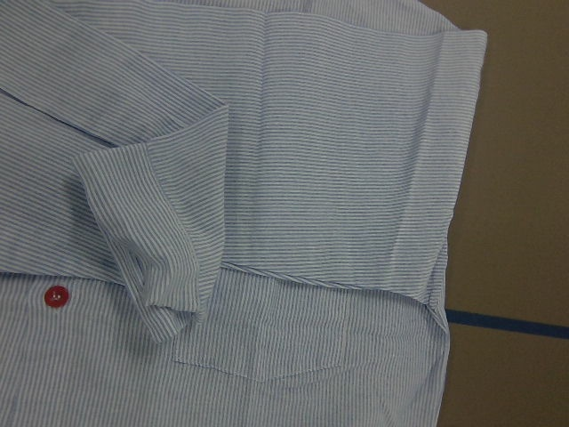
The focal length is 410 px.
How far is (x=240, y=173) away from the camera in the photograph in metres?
0.28

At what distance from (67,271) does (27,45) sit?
0.14 meters

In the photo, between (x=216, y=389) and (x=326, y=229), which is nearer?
(x=216, y=389)

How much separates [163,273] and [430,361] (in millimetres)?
205

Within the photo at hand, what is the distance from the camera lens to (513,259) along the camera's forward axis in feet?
1.09

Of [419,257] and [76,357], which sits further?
[419,257]

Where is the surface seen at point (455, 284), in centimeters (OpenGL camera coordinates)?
(13.1, -5.2, -31.8)

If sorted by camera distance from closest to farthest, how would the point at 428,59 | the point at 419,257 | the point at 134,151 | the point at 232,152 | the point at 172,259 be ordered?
the point at 172,259
the point at 134,151
the point at 232,152
the point at 419,257
the point at 428,59

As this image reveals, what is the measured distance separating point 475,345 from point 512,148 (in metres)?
0.16

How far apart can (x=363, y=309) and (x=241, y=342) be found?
8.9cm

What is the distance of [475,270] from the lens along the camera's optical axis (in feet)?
1.06

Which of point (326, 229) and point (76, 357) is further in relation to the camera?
point (326, 229)

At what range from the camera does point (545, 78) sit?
1.169 feet

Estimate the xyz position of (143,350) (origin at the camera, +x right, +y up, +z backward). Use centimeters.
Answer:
(-8.7, -8.3, -25.5)

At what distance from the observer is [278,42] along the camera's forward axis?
297 mm

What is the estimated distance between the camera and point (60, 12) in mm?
261

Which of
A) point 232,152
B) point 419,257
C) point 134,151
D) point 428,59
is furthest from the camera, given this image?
point 428,59

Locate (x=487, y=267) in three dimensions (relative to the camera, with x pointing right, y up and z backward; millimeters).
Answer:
(160, -40, -326)

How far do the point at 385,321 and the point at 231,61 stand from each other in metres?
0.21

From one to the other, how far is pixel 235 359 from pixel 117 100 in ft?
0.60

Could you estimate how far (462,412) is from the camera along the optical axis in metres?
0.31

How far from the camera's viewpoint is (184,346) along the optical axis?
0.26 m

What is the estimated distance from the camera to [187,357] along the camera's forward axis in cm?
26.2
